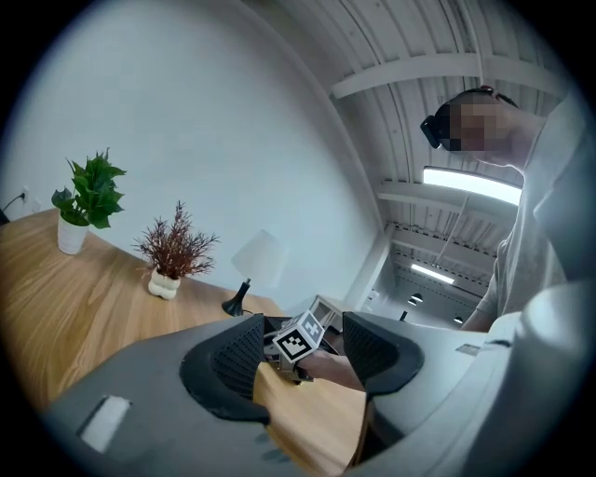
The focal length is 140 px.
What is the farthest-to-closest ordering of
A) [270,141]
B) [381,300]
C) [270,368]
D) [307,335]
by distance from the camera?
[381,300]
[270,141]
[270,368]
[307,335]

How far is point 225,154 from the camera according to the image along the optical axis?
840 mm

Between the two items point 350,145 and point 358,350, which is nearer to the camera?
point 358,350

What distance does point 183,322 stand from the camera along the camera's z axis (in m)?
0.310

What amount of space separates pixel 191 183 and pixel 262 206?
0.545 metres

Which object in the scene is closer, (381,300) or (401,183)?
(401,183)

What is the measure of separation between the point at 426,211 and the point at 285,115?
2715 millimetres

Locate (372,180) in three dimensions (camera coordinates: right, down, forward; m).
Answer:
(1.096, -0.884, 1.897)

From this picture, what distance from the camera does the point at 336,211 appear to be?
5.519ft

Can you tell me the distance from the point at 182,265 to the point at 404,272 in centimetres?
477.9

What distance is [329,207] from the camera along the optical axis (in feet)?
5.196

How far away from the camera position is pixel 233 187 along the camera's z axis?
93.7 centimetres

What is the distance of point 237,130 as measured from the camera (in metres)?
0.836

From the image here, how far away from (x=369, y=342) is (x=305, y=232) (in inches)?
54.57

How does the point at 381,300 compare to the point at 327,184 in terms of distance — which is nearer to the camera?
the point at 327,184

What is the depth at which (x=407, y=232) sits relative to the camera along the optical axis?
270.4cm

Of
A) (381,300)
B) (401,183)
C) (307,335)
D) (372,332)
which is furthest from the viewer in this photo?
(381,300)

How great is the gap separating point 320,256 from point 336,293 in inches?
34.86

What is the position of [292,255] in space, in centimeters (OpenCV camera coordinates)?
(-6.7, 17.5, 142.0)

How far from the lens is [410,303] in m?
3.234

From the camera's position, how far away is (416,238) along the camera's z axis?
2551 millimetres

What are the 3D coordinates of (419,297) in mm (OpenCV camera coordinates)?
(3445, 1697, 3133)

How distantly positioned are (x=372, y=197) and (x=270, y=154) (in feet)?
5.682
